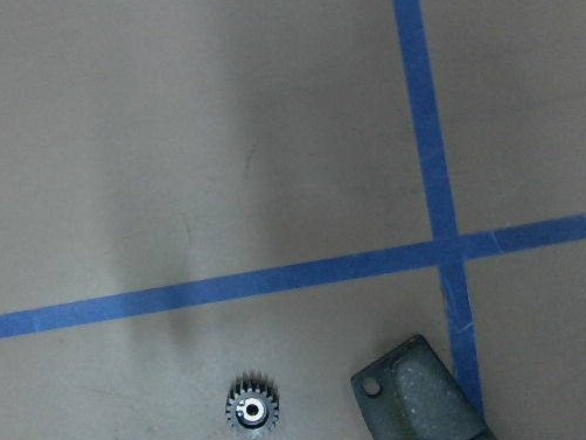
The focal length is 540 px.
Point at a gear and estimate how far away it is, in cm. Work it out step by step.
Position in the image: (252, 406)
Endpoints: (252, 374), (252, 437)
Size in the image = 437 - 374 = 63 px
Real size ≈ 2.5 cm
Depth = focal length · real size / size in the image = 540 · 2.5 / 63 = 21.4 cm
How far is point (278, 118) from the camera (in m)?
0.214
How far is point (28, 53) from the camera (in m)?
0.216
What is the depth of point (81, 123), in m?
0.218
